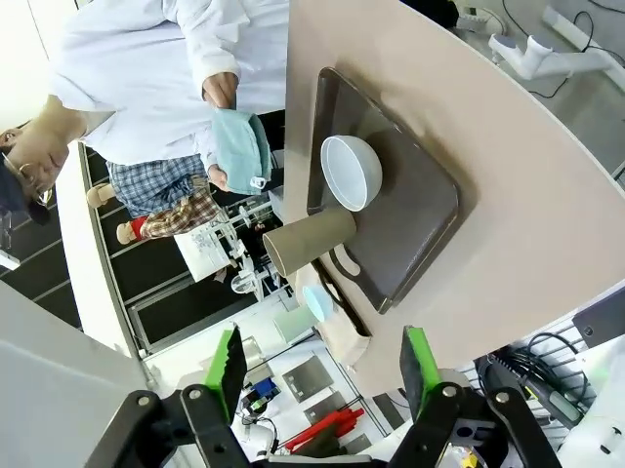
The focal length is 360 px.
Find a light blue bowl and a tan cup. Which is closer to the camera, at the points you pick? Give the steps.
Light blue bowl: pixel (317, 299), depth: about 93.9 cm
Tan cup: pixel (305, 239), depth: about 60.5 cm
Compare the depths: 60.5 < 93.9
Answer: tan cup
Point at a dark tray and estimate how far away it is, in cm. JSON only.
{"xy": [411, 219], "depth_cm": 49.6}
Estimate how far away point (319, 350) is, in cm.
466.6
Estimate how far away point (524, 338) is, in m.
0.568
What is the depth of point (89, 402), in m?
2.343
